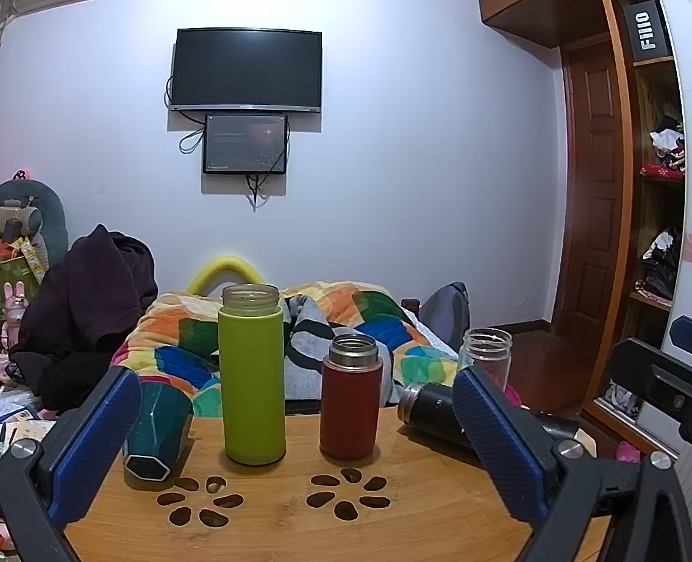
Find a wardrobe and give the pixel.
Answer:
(664, 209)

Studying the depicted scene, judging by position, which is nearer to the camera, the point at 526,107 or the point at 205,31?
the point at 205,31

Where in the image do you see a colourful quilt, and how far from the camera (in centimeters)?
(375, 309), 108.6 centimeters

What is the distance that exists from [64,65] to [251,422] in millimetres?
2117

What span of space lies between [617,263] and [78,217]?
2548mm

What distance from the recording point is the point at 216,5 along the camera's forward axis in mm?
1485

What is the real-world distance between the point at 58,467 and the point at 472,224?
7.565ft

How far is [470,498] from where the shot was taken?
0.986 ft

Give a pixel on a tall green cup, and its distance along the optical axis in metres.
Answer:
[252,387], 0.333 metres

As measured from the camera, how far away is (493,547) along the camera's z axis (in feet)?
0.768

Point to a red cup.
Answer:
(350, 400)

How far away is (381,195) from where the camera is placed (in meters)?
1.974

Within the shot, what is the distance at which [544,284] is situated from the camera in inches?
97.21

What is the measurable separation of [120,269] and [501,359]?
0.947 meters

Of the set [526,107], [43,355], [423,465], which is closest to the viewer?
[423,465]

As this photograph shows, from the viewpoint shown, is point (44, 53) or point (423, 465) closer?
point (423, 465)

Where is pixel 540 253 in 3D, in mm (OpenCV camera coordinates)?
(1380, -177, 2392)

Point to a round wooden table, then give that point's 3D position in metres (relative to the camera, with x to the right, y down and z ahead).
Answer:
[297, 557], at (-0.029, 0.213, 0.229)

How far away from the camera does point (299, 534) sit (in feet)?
0.839

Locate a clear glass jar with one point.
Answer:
(485, 356)

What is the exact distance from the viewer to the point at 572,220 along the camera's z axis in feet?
7.338

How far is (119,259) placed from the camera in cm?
90.7

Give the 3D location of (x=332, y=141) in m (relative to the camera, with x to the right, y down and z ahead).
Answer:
(-0.058, -0.713, 1.836)
